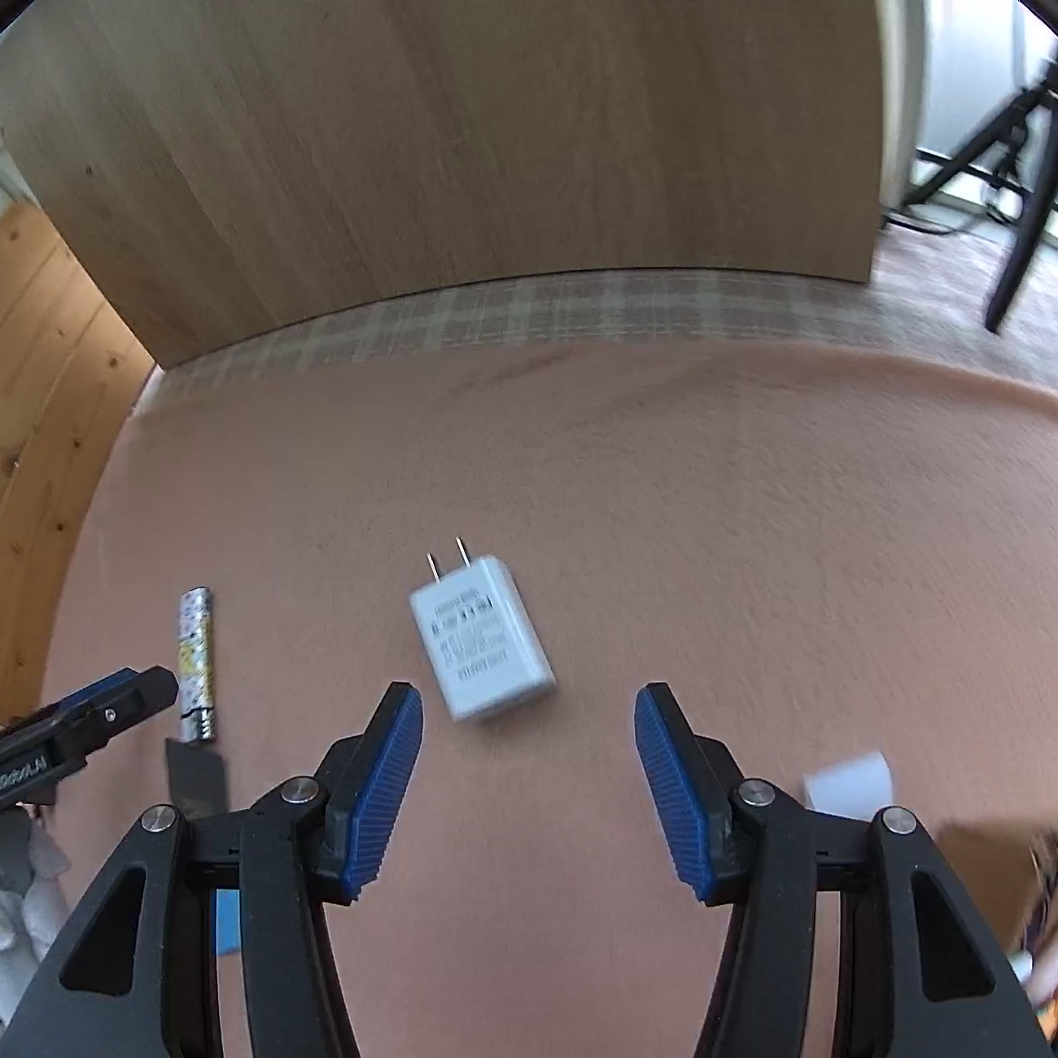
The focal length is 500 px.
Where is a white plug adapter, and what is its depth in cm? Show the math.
Location: (482, 640)
Edge pixels: (452, 571), (507, 708)
Size in pixels = sqrt((507 - 452)^2 + (708 - 571)^2) = 148 px
Actual size ≈ 4.6 cm
Depth = focal length * actual size / size in pixels = 500 * 4.6 / 148 = 15.5 cm
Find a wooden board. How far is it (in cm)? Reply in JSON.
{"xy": [442, 146], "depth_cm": 17.5}
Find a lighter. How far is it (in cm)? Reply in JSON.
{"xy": [198, 651], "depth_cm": 19.9}
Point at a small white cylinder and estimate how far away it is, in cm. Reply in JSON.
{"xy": [850, 781], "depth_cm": 11.5}
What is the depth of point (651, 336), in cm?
19.7
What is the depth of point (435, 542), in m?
0.192
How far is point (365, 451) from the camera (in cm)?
21.9
